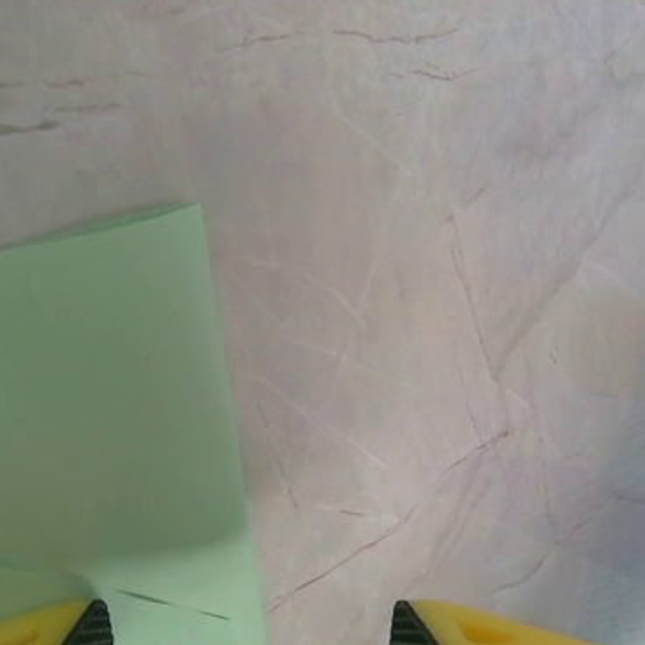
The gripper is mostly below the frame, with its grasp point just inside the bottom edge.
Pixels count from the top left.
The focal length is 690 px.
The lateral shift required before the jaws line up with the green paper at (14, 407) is 2.7 centimeters left.
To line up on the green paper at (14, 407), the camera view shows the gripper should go up.
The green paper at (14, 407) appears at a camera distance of 7.9 centimeters.
